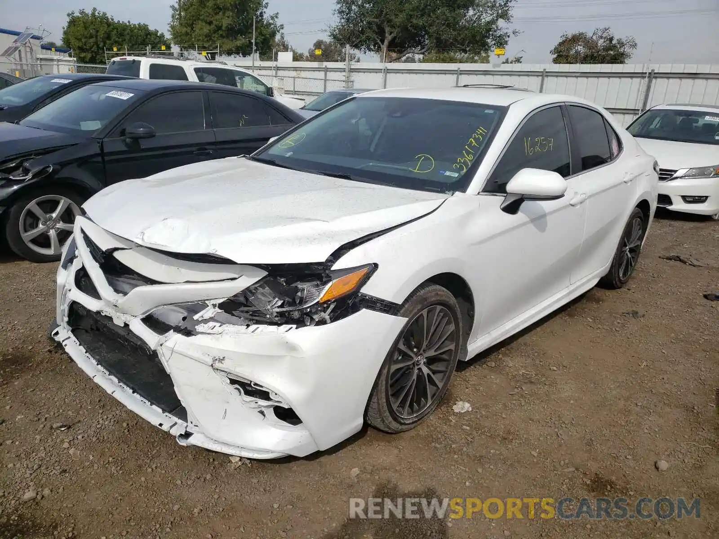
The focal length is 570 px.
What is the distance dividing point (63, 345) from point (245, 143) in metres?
3.97

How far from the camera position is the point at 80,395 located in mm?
3084

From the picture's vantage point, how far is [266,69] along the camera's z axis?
26.9m

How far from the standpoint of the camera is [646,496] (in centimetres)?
259

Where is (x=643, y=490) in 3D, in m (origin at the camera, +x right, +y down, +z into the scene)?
(1.31, 1.02, 2.62)

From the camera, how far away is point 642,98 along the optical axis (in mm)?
17094

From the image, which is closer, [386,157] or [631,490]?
[631,490]

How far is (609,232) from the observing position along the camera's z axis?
4363 mm

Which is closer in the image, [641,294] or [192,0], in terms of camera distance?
[641,294]

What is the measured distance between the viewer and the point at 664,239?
7.20 m

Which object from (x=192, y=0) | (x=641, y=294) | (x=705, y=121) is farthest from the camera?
(x=192, y=0)

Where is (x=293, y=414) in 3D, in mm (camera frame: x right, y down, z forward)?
(-272, 599, 2352)

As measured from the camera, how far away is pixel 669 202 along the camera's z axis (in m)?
8.05

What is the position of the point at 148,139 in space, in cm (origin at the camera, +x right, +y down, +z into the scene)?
(-211, -130, 568)

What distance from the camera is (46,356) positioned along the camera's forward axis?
3449 mm

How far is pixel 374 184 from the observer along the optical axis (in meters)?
3.11

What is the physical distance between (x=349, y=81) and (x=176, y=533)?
22418mm

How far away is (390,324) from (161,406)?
1048 mm

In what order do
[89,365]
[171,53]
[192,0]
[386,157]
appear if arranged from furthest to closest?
[192,0], [171,53], [386,157], [89,365]

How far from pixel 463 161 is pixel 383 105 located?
92 centimetres

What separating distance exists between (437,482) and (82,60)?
6194 centimetres

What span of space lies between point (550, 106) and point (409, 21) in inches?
1741
